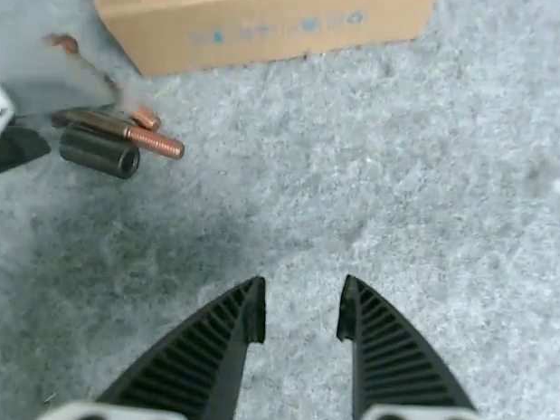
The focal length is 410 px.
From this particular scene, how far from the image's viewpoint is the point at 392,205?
20.0cm

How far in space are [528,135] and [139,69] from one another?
0.202 m

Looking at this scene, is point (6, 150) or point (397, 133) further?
point (397, 133)

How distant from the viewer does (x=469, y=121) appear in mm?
208

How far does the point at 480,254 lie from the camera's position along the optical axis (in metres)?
0.190

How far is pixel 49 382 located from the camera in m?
0.192

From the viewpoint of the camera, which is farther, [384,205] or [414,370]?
[384,205]

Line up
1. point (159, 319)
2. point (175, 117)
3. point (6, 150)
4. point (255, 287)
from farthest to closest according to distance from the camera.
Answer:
1. point (175, 117)
2. point (159, 319)
3. point (6, 150)
4. point (255, 287)

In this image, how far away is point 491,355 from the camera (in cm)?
18.1

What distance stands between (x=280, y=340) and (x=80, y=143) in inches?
5.36

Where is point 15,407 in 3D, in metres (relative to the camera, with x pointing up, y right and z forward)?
(-0.091, -0.122, 0.190)

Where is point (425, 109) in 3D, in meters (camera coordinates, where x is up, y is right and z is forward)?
(0.053, 0.076, 0.211)

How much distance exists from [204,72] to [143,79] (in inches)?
1.32

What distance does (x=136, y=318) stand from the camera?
195mm

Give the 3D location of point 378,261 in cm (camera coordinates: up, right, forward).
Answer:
(-2.4, 4.7, 19.3)

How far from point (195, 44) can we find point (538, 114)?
17.6 centimetres

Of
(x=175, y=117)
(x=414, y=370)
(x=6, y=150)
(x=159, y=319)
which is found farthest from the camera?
(x=175, y=117)

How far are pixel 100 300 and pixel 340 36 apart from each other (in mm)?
177

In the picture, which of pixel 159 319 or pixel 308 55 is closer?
pixel 159 319

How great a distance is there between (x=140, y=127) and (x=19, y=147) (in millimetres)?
59

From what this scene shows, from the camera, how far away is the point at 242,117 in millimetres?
217

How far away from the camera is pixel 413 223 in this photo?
7.73 inches

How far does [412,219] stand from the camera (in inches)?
7.76
